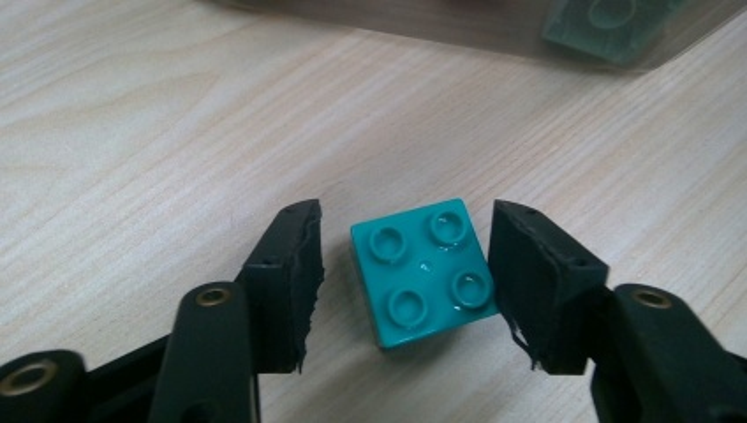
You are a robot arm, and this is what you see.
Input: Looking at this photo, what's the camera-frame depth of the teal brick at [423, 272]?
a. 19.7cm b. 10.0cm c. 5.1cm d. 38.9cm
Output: b
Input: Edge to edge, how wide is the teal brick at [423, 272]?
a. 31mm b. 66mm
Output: a
